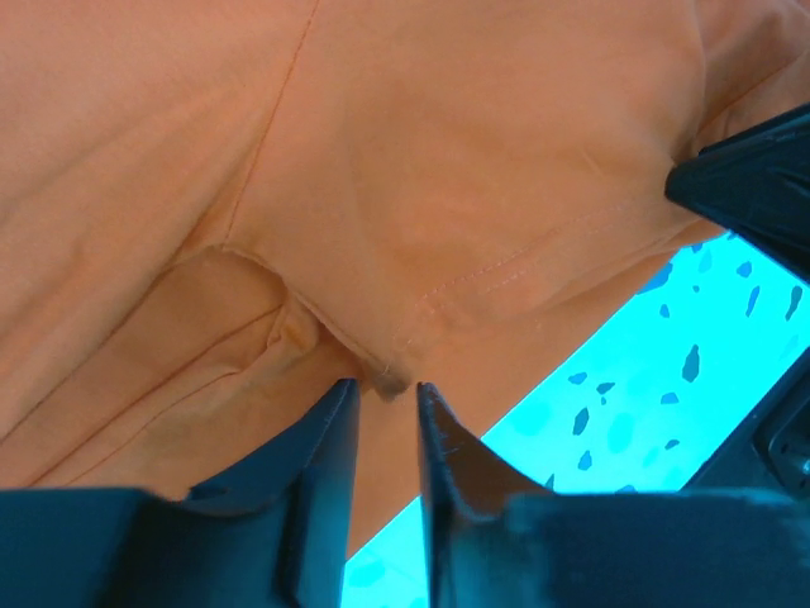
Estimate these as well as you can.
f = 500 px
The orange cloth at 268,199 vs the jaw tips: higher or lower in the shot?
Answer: higher
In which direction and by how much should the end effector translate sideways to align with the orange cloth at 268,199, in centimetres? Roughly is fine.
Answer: left by 3 centimetres
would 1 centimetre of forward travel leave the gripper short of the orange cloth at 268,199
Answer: yes
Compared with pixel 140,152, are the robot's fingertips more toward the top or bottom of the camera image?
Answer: bottom
